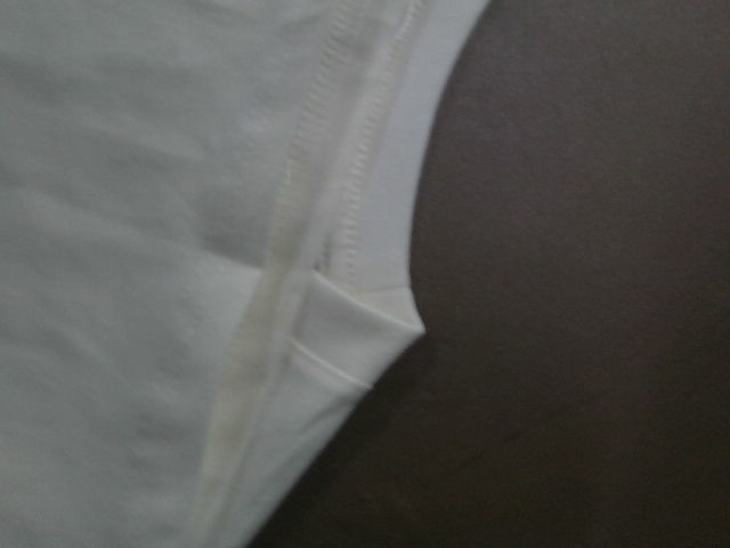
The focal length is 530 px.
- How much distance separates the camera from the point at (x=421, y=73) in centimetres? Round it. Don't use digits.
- seventeen centimetres
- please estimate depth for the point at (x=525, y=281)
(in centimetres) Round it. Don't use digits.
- seventeen centimetres
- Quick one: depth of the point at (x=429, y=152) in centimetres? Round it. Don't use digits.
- seventeen centimetres
